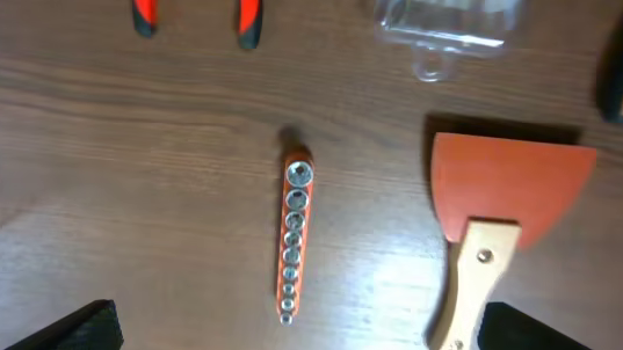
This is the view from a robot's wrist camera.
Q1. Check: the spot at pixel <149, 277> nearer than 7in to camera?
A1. Nope.

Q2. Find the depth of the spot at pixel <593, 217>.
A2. 25.9cm.

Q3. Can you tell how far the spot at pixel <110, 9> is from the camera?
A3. 21.1cm.

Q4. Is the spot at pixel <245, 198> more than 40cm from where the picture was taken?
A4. Nope.

